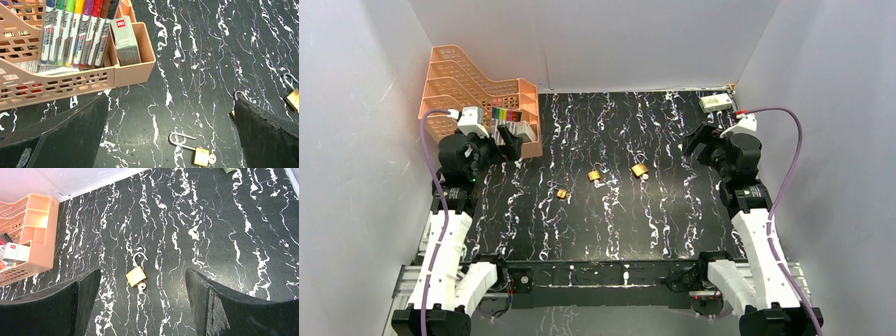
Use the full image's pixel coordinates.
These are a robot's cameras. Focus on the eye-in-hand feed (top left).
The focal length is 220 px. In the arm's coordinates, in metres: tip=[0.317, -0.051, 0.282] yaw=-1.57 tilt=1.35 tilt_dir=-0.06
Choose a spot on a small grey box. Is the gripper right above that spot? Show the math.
Small grey box: pixel (125, 42)
Going straight down, the gripper lands at: (129, 147)
Offset right in the picture ≈ -0.030 m
Offset up in the picture ≈ 0.131 m
Picture right, in the arm's axes = (cos(yaw), sin(yaw)) = (cos(-1.57), sin(-1.57)) = (0.001, -1.000)
Picture up, in the arm's axes = (-sin(yaw), cos(yaw)) = (1.000, 0.001)
Move = offset right × picture right + offset up × picture up = -0.030 × (0.001, -1.000) + 0.131 × (1.000, 0.001) = (0.131, 0.030) m
Target = tip + move = (0.317, -0.051) + (0.131, 0.030) = (0.448, -0.021) m
Length of the move = √(0.131² + 0.030²) = 0.134 m
Lined up (within 0.02 m)? 0.134 ≥ 0.02, so no
